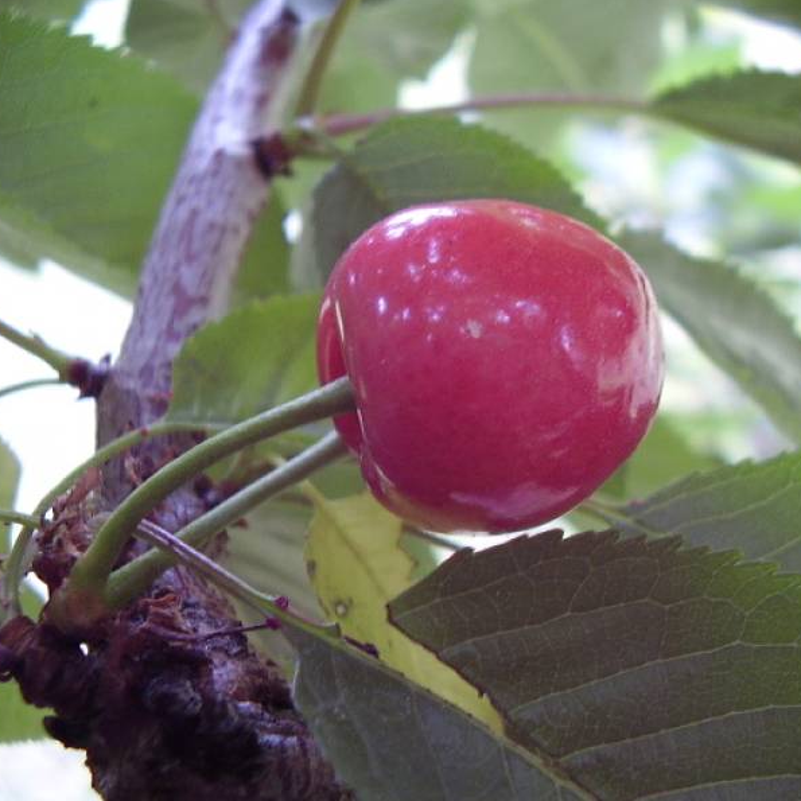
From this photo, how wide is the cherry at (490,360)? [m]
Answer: approximately 0.024m
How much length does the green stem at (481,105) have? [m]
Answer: approximately 0.036m
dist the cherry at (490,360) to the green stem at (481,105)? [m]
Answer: approximately 0.078m
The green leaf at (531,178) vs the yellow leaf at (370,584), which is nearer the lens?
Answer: the yellow leaf
